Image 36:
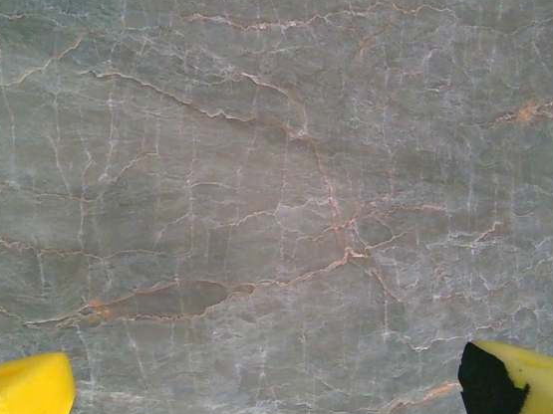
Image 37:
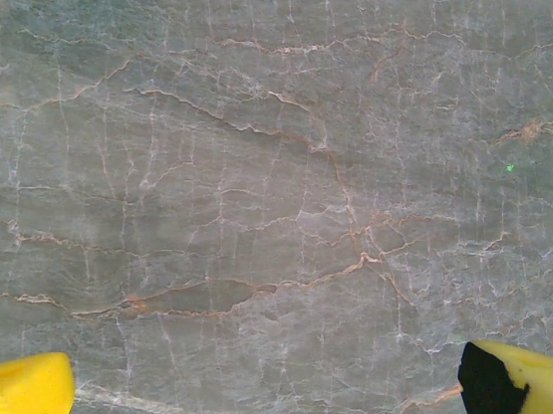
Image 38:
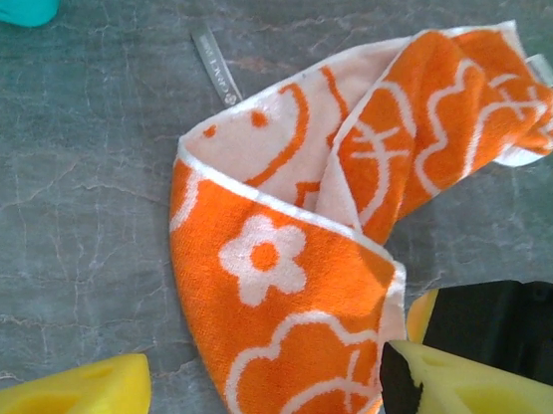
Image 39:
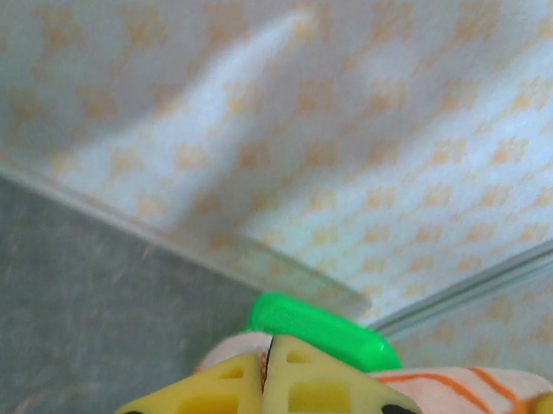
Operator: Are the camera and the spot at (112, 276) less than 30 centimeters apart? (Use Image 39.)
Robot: nope
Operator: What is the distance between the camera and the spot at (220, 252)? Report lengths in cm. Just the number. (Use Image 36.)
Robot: 18.2
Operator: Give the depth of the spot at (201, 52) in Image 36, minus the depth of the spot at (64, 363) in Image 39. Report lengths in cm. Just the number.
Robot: -27.1
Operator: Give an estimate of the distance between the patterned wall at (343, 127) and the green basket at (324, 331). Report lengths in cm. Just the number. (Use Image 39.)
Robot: 37.7
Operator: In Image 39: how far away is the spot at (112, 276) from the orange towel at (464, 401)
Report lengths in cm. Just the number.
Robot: 48.4
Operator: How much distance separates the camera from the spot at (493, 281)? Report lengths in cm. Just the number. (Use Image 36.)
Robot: 24.7
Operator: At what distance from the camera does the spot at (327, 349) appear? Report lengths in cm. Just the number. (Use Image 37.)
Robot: 21.3
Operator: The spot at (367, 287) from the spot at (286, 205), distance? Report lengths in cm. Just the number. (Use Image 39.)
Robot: 31.6
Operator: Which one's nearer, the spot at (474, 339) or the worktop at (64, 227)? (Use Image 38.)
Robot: spot at (474, 339)
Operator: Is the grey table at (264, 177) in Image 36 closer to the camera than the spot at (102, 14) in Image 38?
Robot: yep
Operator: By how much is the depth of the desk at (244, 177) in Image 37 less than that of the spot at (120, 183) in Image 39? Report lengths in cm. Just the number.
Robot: 40.1
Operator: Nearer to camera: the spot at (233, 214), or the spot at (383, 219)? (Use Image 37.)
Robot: spot at (233, 214)
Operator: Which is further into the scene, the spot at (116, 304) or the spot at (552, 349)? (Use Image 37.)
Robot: spot at (552, 349)
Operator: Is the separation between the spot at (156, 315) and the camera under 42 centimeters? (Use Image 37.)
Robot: yep
